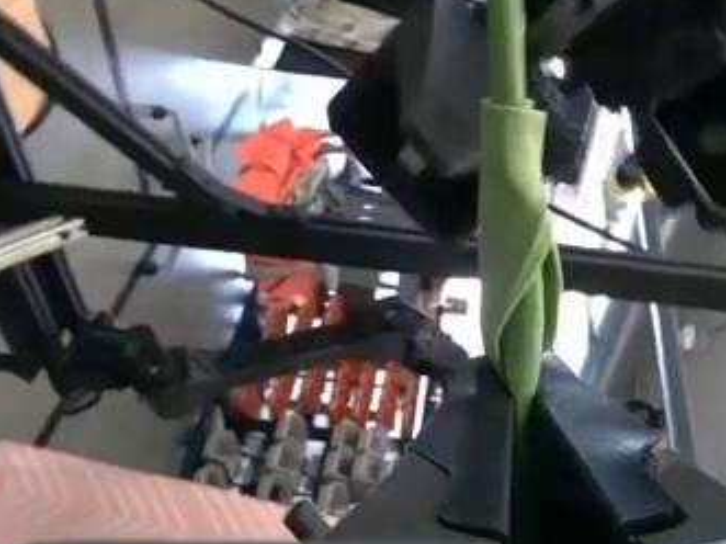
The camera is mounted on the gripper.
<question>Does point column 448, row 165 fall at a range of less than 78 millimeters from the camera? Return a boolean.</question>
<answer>false</answer>
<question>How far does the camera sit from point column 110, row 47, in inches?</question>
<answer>96.1 inches</answer>
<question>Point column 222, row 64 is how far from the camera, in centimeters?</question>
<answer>351.2 centimeters</answer>
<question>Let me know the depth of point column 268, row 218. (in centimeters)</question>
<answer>59.2 centimeters</answer>
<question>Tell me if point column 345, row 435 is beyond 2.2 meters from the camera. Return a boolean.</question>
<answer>true</answer>
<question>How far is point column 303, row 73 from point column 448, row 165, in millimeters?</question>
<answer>3923 millimeters</answer>
